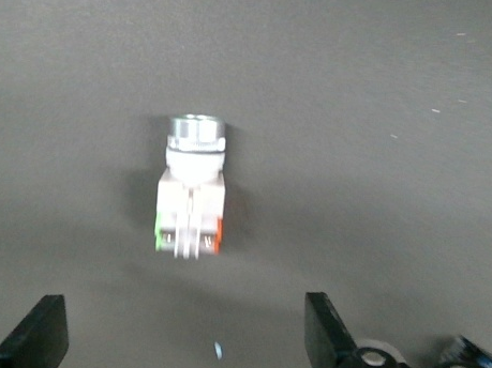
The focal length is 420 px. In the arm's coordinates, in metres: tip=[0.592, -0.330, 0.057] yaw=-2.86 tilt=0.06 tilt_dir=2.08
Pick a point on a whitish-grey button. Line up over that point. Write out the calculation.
Whitish-grey button: at (191, 193)
Going straight down, the gripper lands at: (193, 261)
Error right in the picture ≈ 0.002 m
Error up in the picture ≈ 0.045 m
Picture right, in the arm's axes = (cos(yaw), sin(yaw)) = (cos(-2.86), sin(-2.86)) = (-0.961, -0.278)
Picture up, in the arm's axes = (-sin(yaw), cos(yaw)) = (0.278, -0.961)
Move = error right × picture right + error up × picture up = 0.002 × (-0.961, -0.278) + 0.045 × (0.278, -0.961) = (0.011, -0.044) m
Goal = tip + move = (0.592, -0.330) + (0.011, -0.044) = (0.603, -0.374) m
Length of the move = √(0.011² + (-0.044)²) = 0.045 m
Lined up before moving (within 0.02 m)? 0.045 ≥ 0.02, so no
